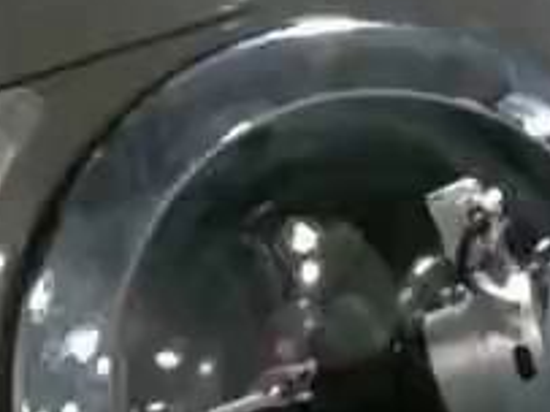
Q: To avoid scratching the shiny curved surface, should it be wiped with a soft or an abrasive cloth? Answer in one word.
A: Soft
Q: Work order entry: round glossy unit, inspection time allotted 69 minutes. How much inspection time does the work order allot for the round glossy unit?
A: 69 minutes
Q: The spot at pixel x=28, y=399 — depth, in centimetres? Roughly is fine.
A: roughly 59cm
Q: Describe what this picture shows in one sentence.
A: A blurry close-up shows a large, round, glossy object with a dark interior, bright reflections, and shiny silvery parts at the right, against a grey-brown surface.
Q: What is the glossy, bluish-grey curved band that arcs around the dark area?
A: A rounded, shiny rim
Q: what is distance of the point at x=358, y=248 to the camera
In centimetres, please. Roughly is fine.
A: roughly 74cm
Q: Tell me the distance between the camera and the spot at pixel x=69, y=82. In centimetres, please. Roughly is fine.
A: roughly 68cm
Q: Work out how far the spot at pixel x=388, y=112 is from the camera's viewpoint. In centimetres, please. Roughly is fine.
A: roughly 72cm
